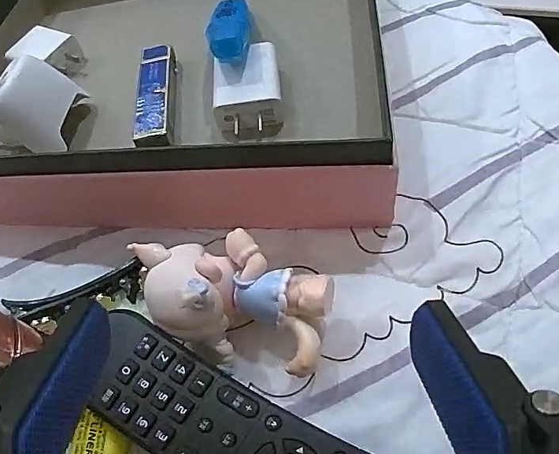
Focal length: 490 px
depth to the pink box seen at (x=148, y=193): 218 millimeters
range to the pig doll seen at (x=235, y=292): 188 millimeters
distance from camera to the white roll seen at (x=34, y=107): 244 millimeters
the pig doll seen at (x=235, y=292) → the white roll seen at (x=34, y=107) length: 162 millimeters
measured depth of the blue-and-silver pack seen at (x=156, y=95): 266 millimeters
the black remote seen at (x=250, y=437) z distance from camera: 169 millimeters
